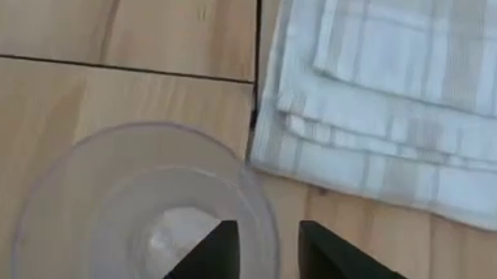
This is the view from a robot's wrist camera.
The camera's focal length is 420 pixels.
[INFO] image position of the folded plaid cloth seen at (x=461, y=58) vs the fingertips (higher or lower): Higher.
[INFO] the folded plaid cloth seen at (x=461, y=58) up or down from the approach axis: Up.
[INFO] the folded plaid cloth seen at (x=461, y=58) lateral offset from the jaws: 11.7 cm to the right.
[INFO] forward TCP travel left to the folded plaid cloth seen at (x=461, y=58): 14.8 cm.
